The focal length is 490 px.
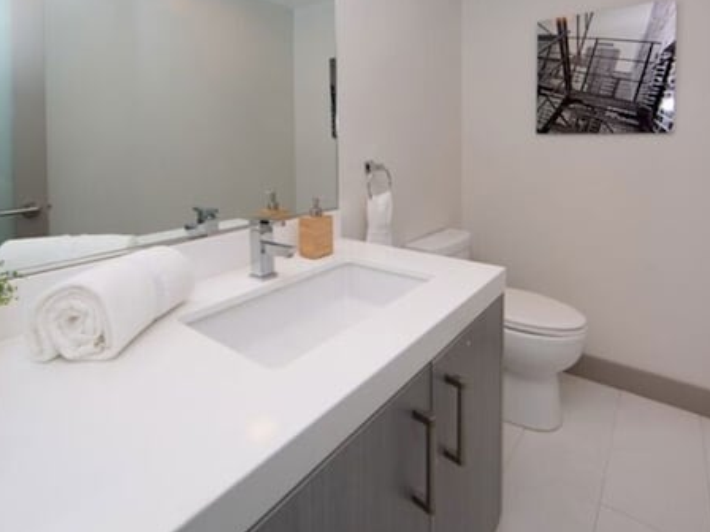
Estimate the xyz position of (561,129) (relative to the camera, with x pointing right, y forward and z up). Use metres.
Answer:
(0.94, 2.16, 0.62)

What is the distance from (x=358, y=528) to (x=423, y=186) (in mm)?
1769

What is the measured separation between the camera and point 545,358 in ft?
5.82

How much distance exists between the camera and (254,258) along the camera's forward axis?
1243 mm

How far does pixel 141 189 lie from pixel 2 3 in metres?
0.38

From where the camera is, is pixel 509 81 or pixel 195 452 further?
pixel 509 81

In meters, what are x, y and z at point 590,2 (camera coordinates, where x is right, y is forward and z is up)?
(1.00, 2.02, 1.12)

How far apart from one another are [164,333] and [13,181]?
38cm

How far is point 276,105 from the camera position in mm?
1486

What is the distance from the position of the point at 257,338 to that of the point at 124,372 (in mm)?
410

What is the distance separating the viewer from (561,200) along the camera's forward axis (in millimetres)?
2212

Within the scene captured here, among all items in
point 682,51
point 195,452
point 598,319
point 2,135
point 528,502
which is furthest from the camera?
point 598,319

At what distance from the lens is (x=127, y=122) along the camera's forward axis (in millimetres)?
1091

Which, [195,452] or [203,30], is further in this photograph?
[203,30]

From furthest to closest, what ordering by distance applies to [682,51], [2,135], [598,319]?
1. [598,319]
2. [682,51]
3. [2,135]

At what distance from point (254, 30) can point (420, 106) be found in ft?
3.17

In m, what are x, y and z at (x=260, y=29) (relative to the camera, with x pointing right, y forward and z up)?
(-0.26, 1.40, 0.66)

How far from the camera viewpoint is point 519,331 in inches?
70.7

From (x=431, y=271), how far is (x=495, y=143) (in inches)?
57.3

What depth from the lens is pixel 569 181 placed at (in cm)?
217

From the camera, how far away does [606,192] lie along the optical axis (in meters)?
2.07

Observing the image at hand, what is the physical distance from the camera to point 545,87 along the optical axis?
218cm

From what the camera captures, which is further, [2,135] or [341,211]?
[341,211]
